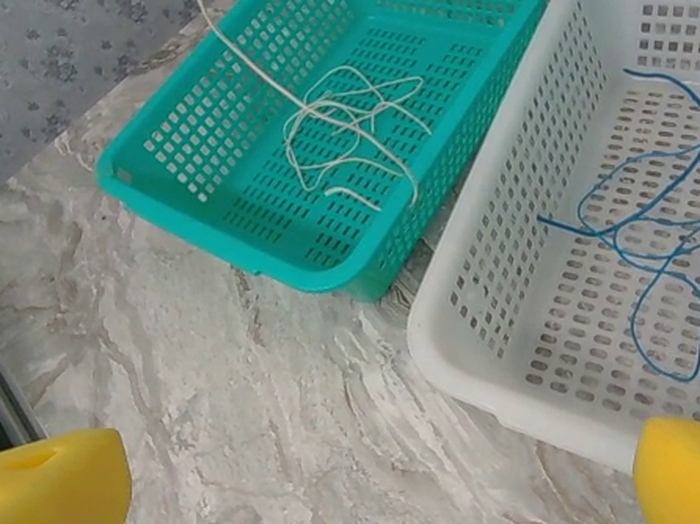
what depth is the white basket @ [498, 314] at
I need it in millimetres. 377 mm from the camera.
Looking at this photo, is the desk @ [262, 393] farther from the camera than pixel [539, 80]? Yes
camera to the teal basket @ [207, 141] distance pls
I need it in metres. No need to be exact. Close to 0.54 m.
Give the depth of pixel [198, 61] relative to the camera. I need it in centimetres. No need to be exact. It's roughly 51 cm from the lens.
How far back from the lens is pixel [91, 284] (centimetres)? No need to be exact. About 57 cm from the camera.
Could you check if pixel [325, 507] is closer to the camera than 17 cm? No
